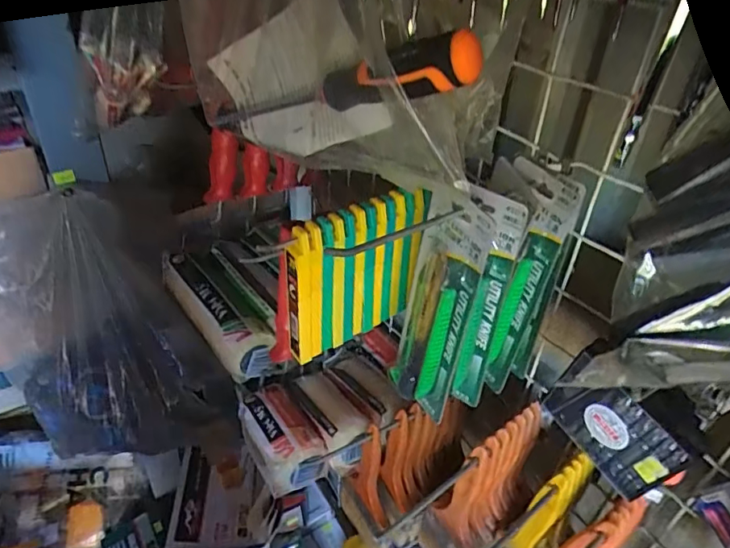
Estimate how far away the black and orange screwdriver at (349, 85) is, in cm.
35.3
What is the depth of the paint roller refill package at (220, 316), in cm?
62.4
